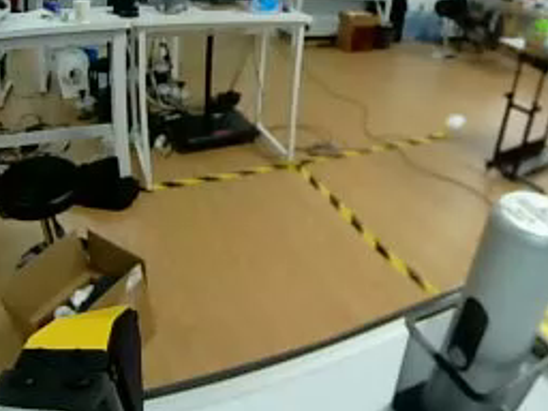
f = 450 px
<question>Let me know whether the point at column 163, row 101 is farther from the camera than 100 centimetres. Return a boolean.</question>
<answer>true</answer>
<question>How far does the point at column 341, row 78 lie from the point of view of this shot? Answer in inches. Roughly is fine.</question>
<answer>140</answer>
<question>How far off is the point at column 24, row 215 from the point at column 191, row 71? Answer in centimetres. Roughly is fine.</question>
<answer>270</answer>
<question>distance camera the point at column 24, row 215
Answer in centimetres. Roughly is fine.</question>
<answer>120</answer>
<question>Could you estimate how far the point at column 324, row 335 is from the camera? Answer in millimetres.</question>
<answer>1367</answer>
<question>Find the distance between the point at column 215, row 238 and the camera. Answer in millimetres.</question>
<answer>1761</answer>
